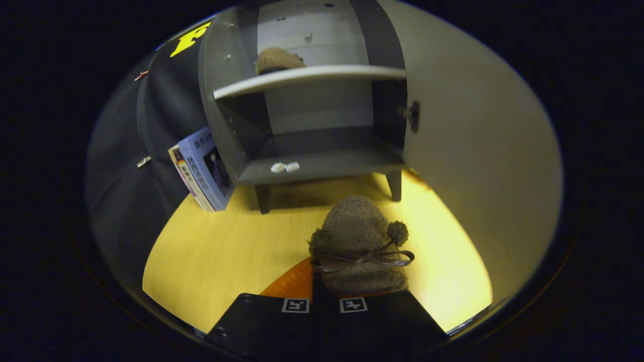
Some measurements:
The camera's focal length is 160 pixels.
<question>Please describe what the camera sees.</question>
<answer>A grey open cabinet on short legs stands on a yellowish wooden surface, with a fuzzy brown item on its upper shelf. Another fuzzy brown item with pom-poms and a bow lies in front, near the black gripper. A box or book leans beside the cabinet, next to dark fabric.</answer>
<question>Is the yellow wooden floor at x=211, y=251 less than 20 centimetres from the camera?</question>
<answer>no</answer>
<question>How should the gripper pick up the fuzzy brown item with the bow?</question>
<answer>Grip its soft body gently, avoiding the bow.</answer>
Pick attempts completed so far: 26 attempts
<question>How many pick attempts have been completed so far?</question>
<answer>26 pick attempts have been completed so far.</answer>
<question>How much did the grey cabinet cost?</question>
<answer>Can't tell from the photo.</answer>
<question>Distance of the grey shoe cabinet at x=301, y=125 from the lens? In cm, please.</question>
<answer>54 centimetres</answer>
